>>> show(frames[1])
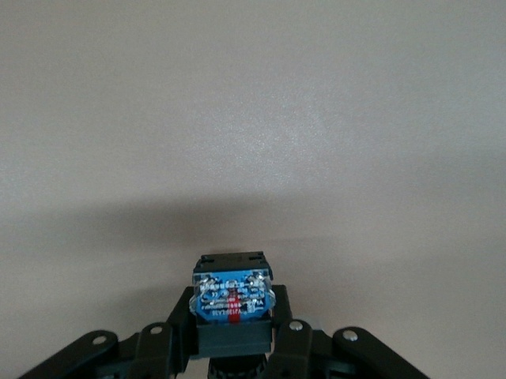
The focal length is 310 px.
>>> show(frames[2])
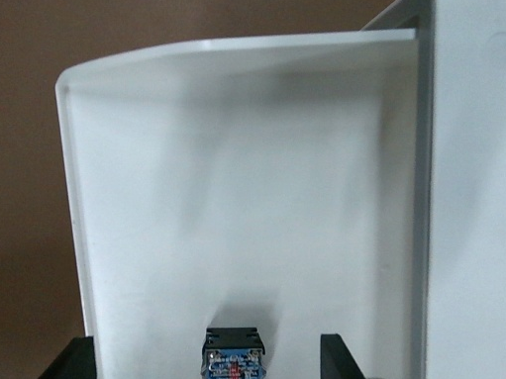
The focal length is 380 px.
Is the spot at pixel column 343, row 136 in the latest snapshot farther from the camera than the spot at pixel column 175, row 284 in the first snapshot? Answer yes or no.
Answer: Yes.
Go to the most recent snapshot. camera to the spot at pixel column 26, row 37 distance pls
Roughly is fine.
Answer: 40 centimeters.
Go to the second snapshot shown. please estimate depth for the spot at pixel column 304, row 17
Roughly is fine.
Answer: 43 centimeters.
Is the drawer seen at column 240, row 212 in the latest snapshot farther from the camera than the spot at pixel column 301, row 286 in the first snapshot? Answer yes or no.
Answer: Yes.
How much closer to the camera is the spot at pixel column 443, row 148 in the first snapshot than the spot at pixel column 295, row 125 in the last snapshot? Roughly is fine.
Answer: 4 centimeters.
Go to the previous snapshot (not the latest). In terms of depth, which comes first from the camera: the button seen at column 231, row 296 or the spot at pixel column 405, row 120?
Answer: The button seen at column 231, row 296.
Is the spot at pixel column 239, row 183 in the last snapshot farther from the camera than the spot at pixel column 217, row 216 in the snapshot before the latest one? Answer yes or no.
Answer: Yes.
